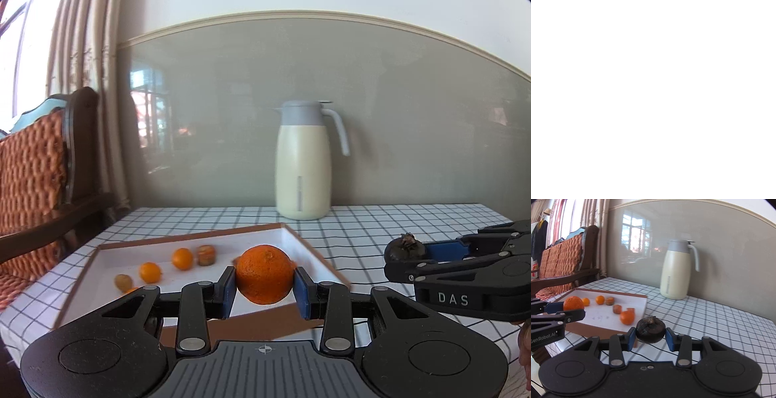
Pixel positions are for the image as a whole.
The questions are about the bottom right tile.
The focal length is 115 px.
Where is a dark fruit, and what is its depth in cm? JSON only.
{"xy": [650, 331], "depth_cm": 13.3}
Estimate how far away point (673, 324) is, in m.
0.357
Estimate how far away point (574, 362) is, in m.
0.048
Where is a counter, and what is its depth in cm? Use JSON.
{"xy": [707, 315], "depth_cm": 42.0}
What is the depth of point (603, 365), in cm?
5.1
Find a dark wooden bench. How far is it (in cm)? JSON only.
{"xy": [566, 260], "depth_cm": 71.3}
